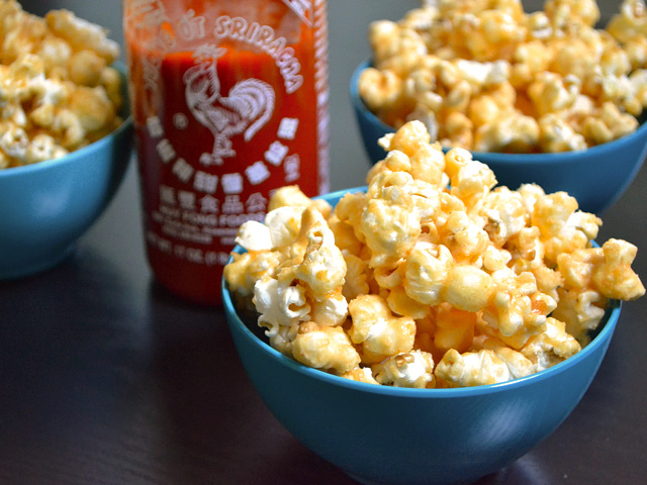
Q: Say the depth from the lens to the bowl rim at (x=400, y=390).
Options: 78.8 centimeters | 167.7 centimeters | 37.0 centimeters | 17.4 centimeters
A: 37.0 centimeters
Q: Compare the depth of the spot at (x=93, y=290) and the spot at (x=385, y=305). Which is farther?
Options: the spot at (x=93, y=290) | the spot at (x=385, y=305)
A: the spot at (x=93, y=290)
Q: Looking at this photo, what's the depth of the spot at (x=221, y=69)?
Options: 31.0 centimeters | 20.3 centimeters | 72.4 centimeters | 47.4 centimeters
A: 47.4 centimeters
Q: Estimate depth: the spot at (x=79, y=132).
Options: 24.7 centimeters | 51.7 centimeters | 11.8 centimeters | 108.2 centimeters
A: 51.7 centimeters
